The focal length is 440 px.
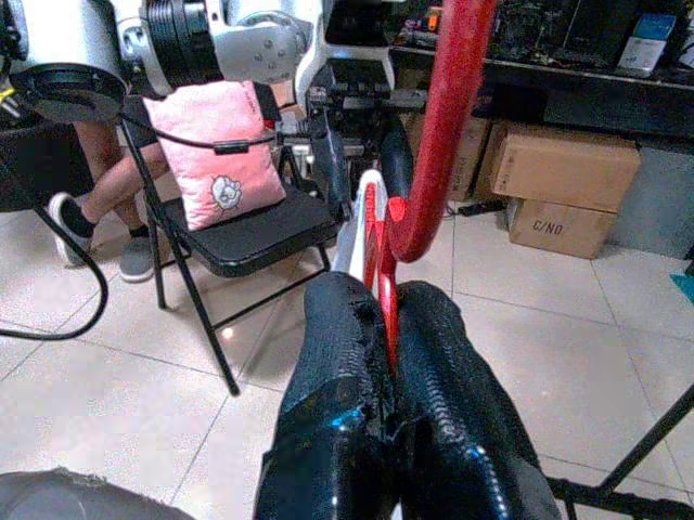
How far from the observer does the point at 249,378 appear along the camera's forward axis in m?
1.08

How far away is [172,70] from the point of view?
0.956 ft

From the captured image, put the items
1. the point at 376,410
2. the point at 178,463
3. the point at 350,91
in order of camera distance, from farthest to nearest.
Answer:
the point at 178,463
the point at 350,91
the point at 376,410

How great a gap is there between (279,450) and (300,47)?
27.9 centimetres

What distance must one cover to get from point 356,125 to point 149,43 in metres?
0.15

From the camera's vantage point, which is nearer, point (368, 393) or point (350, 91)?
point (368, 393)

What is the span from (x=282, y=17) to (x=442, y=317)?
0.26 meters

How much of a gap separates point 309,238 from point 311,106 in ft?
2.46

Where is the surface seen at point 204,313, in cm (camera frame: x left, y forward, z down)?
(32.0, 100.5, 13.3)

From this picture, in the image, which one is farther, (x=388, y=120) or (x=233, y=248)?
(x=233, y=248)

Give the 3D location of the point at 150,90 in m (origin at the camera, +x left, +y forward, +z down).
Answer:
(0.135, 0.305, -0.116)

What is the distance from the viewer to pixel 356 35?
9.40 inches

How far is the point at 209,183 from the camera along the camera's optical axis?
944mm

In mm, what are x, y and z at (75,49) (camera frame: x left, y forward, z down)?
(159, 258, -123)

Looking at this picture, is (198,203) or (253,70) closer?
(253,70)

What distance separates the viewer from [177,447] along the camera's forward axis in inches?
36.95

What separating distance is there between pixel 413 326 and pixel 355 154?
185mm

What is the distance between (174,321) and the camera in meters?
1.21

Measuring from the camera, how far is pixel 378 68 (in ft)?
0.81

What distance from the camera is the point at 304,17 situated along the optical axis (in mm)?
274

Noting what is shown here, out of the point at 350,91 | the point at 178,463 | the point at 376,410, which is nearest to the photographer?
the point at 376,410

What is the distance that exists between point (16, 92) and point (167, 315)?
103.6cm

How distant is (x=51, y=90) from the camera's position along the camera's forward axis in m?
0.26
